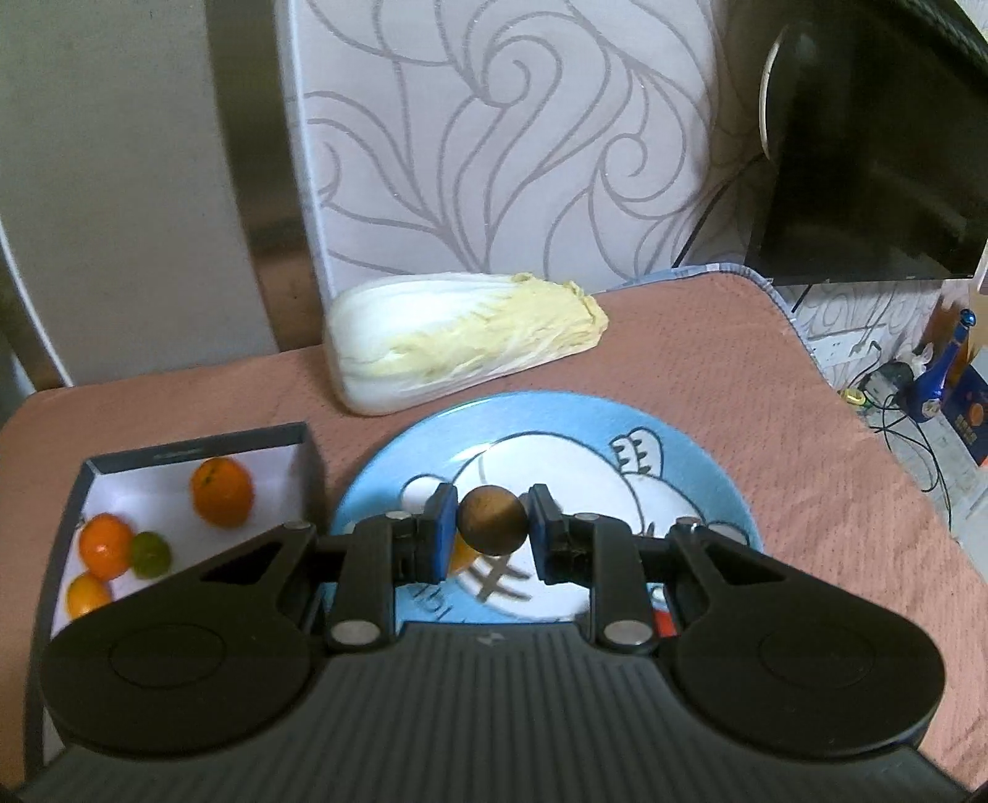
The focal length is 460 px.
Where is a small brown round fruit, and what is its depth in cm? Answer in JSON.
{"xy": [493, 519], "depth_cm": 12.8}
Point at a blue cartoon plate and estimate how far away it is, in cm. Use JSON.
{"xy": [680, 451], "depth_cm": 23.4}
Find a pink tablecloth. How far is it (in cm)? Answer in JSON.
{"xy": [772, 383], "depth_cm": 32.1}
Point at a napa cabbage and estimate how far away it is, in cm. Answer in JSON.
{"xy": [464, 337], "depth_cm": 27.0}
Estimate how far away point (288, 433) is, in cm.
23.4
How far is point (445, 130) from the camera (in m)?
0.37
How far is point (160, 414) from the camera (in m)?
0.29
